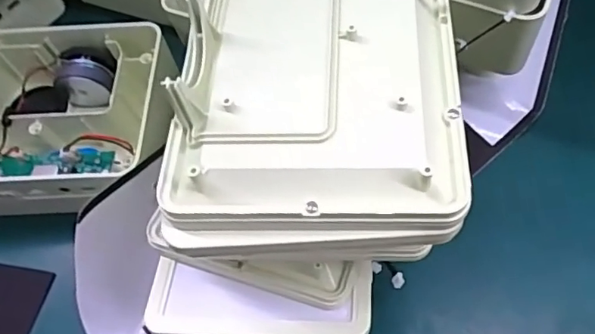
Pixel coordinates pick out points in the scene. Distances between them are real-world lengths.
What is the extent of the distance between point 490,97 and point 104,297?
0.246m

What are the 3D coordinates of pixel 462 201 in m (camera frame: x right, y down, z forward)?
(0.052, 0.011, 0.168)

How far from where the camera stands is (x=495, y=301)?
284 mm

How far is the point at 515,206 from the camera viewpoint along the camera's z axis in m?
0.305

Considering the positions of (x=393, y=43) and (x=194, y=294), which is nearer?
(x=393, y=43)

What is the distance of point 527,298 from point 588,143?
0.340 ft

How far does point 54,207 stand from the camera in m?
0.327

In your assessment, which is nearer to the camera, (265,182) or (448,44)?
(265,182)

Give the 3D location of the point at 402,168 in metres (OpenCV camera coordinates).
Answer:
(0.033, 0.001, 0.166)

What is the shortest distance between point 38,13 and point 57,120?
0.110 metres

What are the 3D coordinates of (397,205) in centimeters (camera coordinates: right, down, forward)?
(3.1, 1.2, 16.7)

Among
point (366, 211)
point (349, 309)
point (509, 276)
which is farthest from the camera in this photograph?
point (509, 276)

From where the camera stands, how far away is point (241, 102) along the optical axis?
0.184 meters

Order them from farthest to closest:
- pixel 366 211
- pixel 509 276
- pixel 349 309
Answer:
pixel 509 276 > pixel 349 309 > pixel 366 211

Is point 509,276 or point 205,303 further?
point 509,276

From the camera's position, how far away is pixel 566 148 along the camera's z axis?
0.314m

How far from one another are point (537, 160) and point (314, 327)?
0.170 metres

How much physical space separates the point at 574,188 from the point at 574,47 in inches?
4.14

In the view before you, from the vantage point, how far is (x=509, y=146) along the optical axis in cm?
32.0

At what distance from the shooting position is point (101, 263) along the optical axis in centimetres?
27.4

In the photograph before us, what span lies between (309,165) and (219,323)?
0.111 metres

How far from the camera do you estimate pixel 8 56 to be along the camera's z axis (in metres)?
0.358

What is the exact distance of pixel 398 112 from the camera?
0.177 meters
